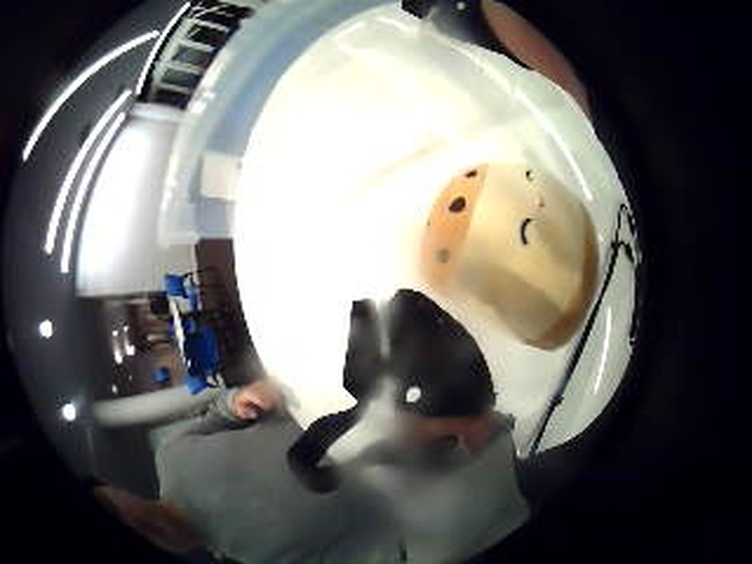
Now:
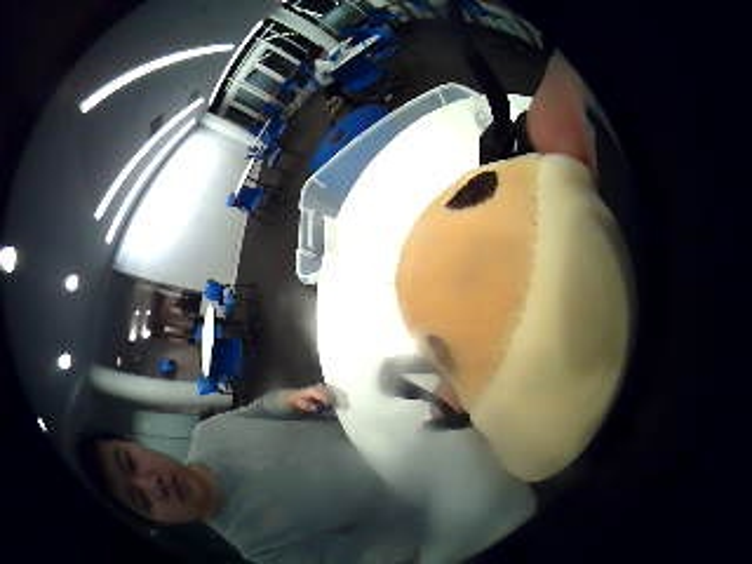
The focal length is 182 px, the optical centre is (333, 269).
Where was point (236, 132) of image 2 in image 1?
[167, 114]
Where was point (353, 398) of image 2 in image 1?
[300, 393]
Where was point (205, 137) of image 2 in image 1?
[136, 128]
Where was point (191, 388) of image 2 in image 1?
[185, 391]
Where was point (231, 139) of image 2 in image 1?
[163, 122]
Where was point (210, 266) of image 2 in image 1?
[167, 261]
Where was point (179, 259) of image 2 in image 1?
[135, 263]
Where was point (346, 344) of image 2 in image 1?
[272, 324]
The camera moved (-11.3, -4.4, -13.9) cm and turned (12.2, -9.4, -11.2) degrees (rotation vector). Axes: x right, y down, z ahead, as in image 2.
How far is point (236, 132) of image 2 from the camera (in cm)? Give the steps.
In image 1: (167, 114)
Lens distortion: too large to triangulate
Depth by eye ≈ 435.1 cm
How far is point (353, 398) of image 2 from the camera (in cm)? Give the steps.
In image 1: (300, 393)
Lens distortion: too large to triangulate
Depth by eye ≈ 37.3 cm
